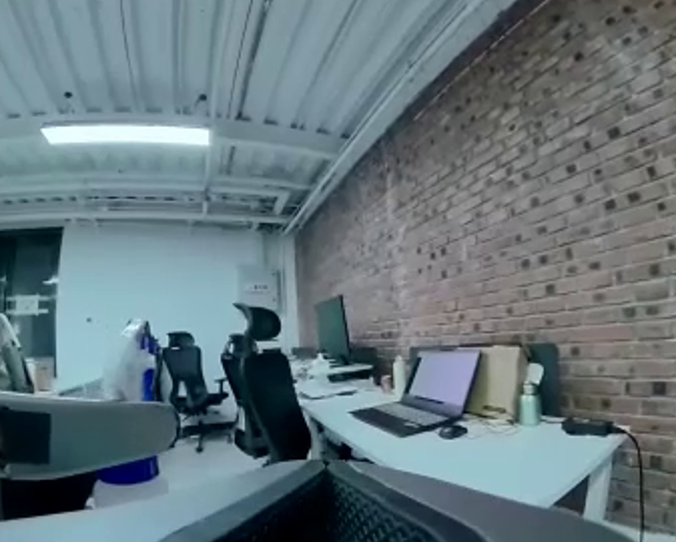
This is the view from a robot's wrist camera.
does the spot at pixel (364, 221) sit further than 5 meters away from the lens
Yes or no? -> no
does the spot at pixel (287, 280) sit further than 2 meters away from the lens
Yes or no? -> yes
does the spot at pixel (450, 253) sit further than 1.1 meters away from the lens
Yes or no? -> yes
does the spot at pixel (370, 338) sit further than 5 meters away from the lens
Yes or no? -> no
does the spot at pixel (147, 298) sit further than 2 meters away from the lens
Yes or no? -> yes
